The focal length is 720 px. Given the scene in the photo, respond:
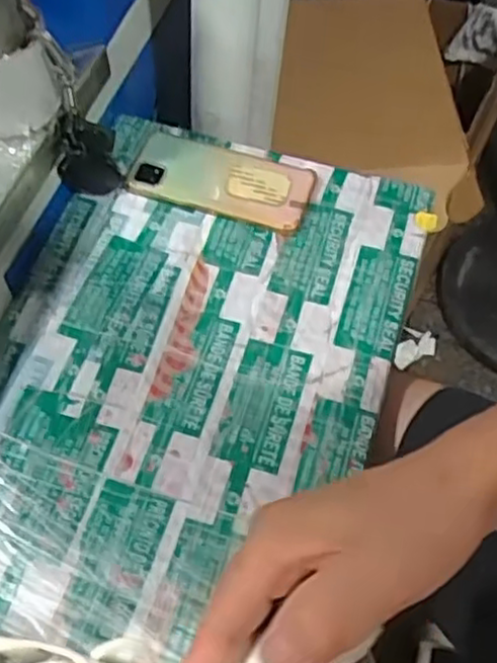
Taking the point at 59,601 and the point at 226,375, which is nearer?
the point at 59,601

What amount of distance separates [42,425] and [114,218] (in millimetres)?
209

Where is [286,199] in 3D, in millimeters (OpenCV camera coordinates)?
(35, -119, 665)

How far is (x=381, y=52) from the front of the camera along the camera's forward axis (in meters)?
1.211

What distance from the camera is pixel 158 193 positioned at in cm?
67.3

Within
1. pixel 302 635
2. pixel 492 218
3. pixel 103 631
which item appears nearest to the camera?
pixel 302 635

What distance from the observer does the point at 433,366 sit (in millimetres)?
1413

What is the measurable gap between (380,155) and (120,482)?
101.7 cm

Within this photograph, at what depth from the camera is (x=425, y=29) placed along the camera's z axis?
117.6cm

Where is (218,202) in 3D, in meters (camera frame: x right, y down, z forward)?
(-0.027, -0.116, 0.665)

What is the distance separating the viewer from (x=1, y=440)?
1.779 feet

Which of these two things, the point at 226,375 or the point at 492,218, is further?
the point at 492,218

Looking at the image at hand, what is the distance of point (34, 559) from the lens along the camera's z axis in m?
0.497

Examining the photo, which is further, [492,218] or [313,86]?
[492,218]

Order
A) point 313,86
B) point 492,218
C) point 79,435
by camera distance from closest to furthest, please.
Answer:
point 79,435, point 313,86, point 492,218

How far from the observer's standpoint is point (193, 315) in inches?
24.00

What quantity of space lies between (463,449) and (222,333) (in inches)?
12.41

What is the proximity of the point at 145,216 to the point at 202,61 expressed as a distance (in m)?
0.159

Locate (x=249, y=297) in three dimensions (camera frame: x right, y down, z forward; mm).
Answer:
(1, -29, 619)

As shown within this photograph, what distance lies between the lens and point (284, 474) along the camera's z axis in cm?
53.3

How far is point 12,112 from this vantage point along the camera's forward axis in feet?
1.930

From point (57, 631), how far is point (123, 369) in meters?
0.200

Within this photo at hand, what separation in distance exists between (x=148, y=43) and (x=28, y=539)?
0.527 metres
